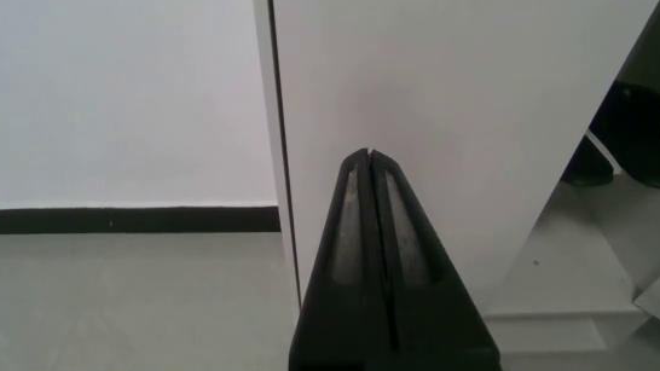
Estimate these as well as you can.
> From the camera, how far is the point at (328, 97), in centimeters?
Approximately 29.2 cm.
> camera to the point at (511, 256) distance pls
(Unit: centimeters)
Approximately 45.2 cm.
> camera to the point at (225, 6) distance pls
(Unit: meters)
Approximately 0.540 m.
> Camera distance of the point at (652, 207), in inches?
Approximately 22.3 in.
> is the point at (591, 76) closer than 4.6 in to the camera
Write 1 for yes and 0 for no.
0
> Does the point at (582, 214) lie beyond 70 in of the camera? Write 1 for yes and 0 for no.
0
